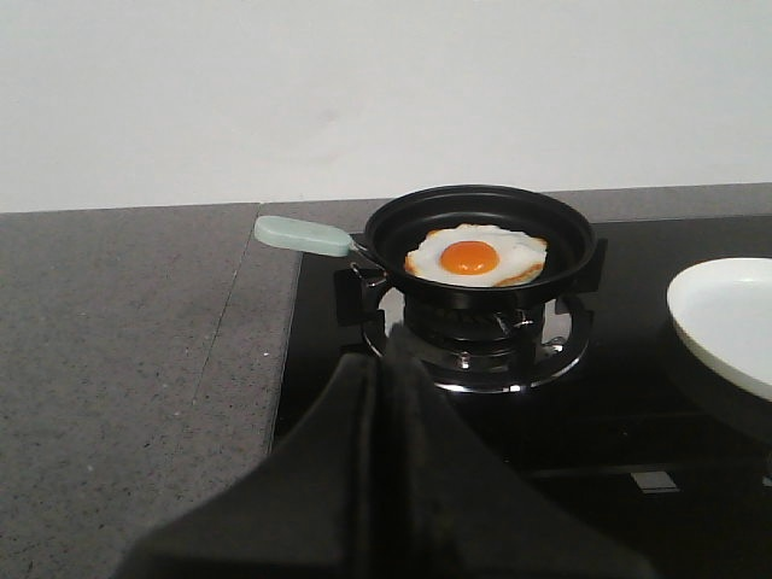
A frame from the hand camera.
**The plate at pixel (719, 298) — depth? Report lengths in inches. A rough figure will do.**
Approx. 19 inches.

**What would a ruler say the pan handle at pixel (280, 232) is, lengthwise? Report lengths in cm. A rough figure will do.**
Approx. 6 centimeters.

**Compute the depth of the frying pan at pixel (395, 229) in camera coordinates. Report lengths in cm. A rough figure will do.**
Approx. 48 centimeters.

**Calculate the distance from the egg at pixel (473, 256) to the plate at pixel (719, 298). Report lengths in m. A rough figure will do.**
Approx. 0.22 meters.

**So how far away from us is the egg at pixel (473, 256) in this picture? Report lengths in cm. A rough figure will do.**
Approx. 42 centimeters.

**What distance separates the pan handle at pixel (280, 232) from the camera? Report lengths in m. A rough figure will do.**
Approx. 0.38 meters.

